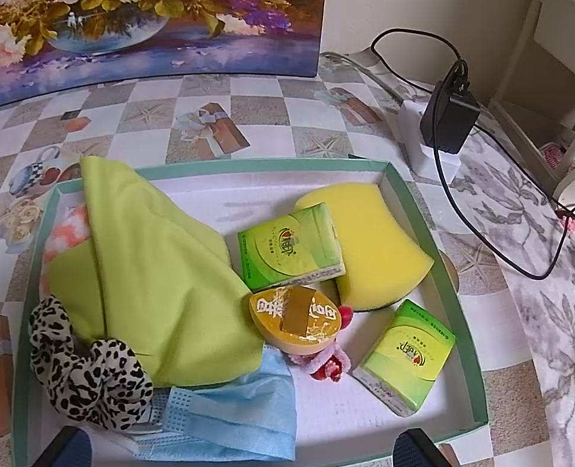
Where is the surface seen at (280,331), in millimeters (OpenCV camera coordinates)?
(-3, 50, 182)

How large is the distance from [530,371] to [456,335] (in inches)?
3.27

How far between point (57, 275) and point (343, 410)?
19.3 cm

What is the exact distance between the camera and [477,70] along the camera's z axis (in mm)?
557

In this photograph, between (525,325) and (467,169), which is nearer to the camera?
(525,325)

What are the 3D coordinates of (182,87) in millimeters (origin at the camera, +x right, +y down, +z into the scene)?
(-124, -191, 425)

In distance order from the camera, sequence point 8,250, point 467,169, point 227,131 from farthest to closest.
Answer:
point 467,169, point 227,131, point 8,250

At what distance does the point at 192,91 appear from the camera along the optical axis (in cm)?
41.7

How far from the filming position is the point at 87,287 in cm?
18.2

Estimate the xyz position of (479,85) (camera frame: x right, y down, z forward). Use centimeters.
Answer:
(35.9, -29.6, 57.8)

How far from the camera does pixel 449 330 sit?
239 mm

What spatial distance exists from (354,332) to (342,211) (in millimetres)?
87

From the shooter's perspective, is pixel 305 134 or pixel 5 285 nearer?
pixel 5 285

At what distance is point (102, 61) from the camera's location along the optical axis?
41.8 centimetres

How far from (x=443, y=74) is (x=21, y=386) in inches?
27.91

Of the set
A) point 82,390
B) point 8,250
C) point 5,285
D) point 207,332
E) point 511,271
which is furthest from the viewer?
point 511,271

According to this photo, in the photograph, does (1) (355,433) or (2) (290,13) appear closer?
(1) (355,433)

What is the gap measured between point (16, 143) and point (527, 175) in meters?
0.652

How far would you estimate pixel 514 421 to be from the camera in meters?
0.213

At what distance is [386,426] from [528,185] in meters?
0.399

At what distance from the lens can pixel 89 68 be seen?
41.9 centimetres

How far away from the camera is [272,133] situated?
37.1cm

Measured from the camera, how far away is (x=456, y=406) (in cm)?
21.1
